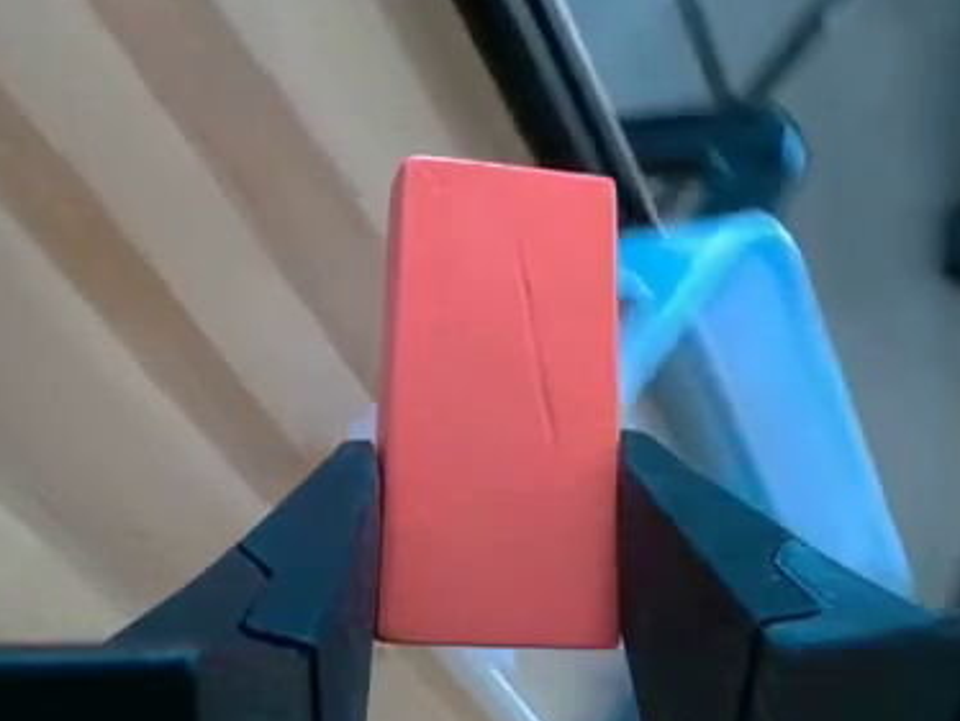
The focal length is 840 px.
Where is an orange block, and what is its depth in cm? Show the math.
Pixel: (501, 291)
Opposite edges: (497, 165), (497, 645)
Apparent size = 645 - 165 = 480 px
Actual size ≈ 5.7 cm
Distance from the camera = focal length · actual size / apparent size = 840 · 5.7 / 480 = 10.0 cm
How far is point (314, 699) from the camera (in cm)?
6.0
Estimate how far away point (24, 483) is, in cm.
19.1
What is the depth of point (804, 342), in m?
0.255
